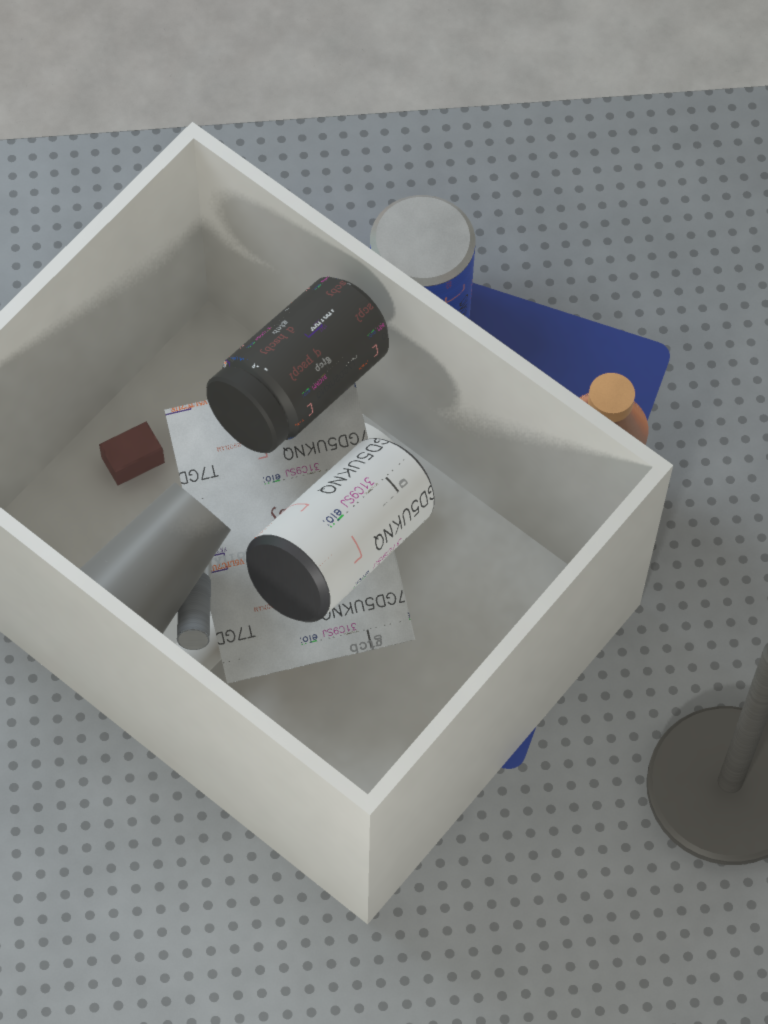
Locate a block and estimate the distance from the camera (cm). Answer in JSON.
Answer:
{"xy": [132, 453], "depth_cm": 195.9}

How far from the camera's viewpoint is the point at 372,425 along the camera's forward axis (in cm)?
199.8

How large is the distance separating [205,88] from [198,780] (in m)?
1.468

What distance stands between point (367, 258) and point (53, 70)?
1.460 meters

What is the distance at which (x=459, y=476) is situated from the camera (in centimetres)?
196.7

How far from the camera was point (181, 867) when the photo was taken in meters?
1.858

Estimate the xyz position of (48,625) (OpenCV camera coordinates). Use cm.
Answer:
(-22.1, 7.5, 182.6)

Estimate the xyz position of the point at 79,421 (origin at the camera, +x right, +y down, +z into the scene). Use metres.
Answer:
(-0.217, -0.065, 1.981)

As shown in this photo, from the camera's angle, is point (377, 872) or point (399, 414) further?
point (399, 414)

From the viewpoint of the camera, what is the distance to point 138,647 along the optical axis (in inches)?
67.53

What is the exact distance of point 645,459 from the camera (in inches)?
68.76

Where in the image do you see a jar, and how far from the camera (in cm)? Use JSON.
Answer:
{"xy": [298, 364], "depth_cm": 176.5}

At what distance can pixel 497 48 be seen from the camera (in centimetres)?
319.8

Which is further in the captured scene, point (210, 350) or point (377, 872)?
point (210, 350)

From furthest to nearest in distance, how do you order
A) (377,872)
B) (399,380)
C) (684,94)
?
(684,94) > (399,380) > (377,872)

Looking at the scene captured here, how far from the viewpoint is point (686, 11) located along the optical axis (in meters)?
3.224

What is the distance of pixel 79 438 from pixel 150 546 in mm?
260

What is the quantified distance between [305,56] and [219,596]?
148.0 centimetres

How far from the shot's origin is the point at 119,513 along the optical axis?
1966 mm
